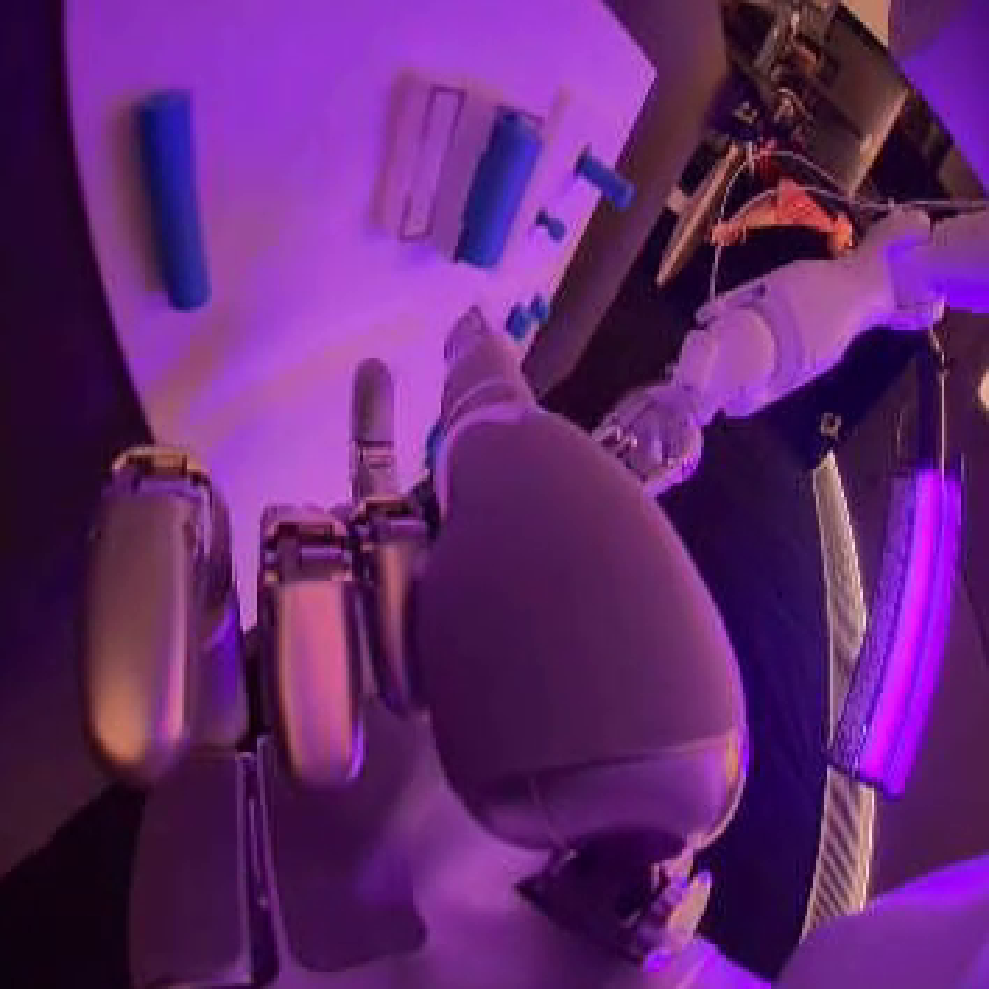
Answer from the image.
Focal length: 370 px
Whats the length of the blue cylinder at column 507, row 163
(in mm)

61

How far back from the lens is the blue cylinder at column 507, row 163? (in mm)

139

